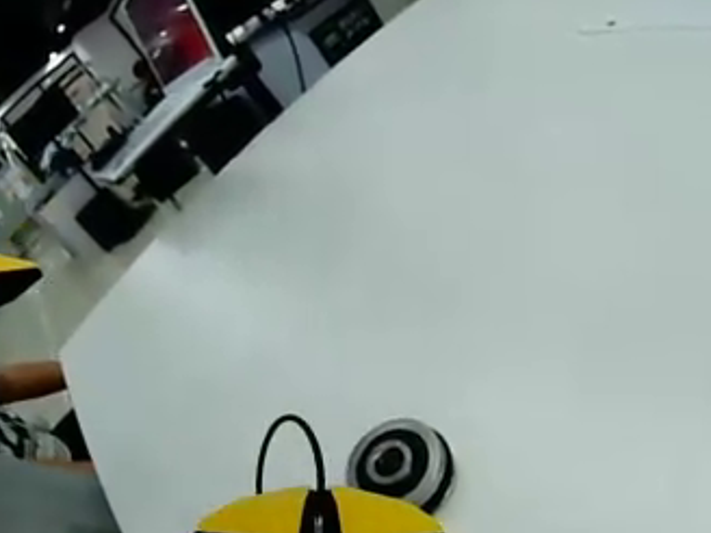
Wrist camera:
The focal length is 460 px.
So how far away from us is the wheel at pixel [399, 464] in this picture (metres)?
0.168 metres
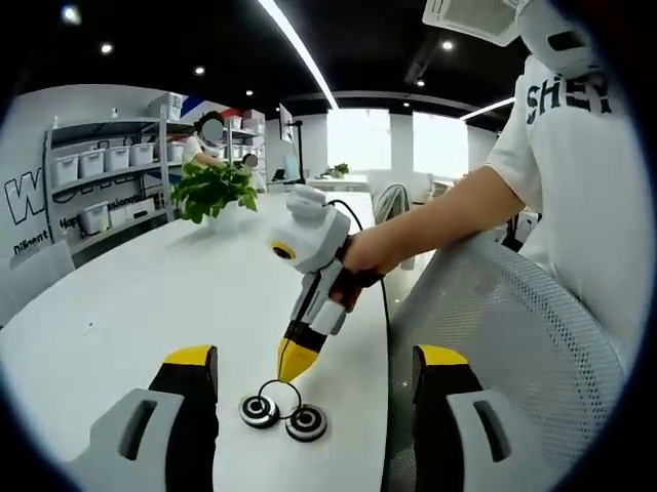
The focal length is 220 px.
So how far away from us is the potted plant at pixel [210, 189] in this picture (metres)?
0.708 metres
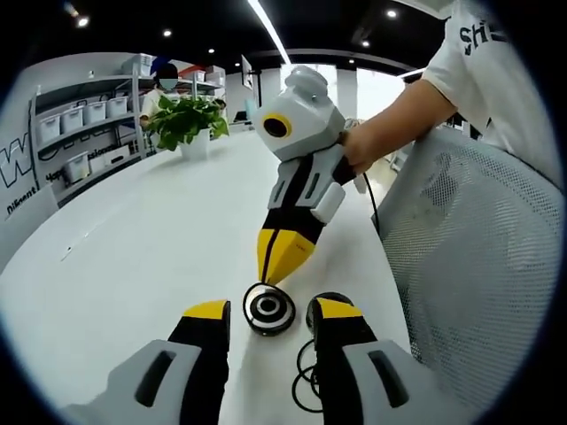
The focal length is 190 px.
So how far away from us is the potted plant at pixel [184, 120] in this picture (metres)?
0.610 metres
